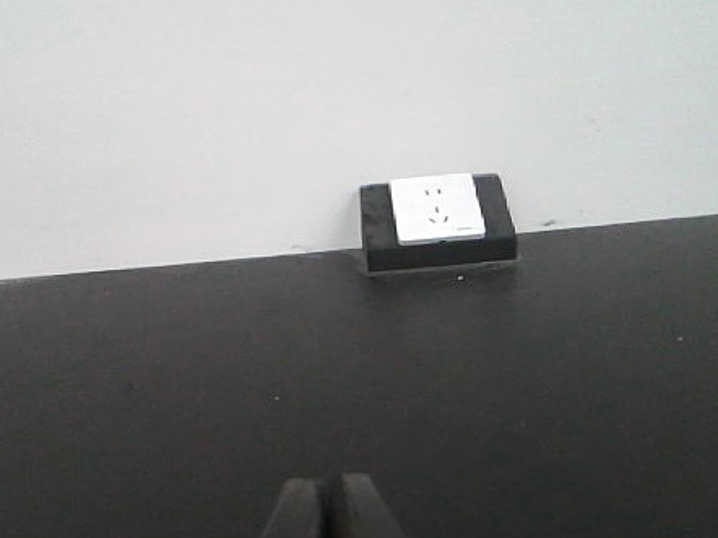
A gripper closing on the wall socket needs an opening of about 0.08 m.
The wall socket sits 0.80 m from the camera.
